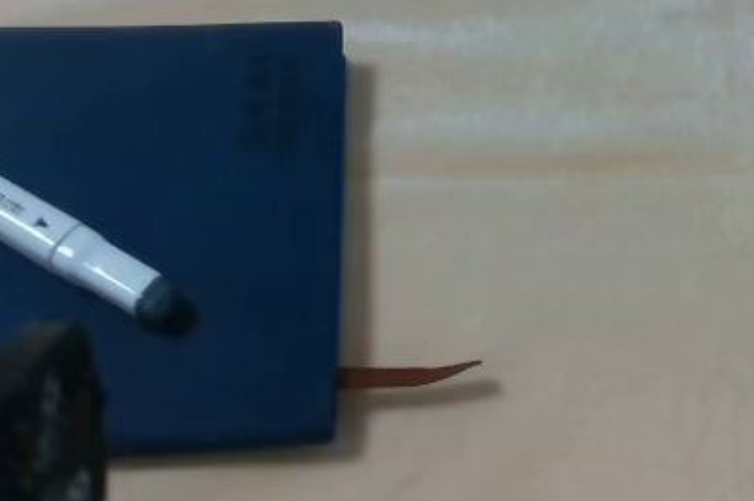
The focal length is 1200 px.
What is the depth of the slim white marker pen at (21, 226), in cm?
36.2
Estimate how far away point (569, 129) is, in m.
0.442
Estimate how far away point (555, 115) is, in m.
0.445
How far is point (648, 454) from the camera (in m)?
0.366
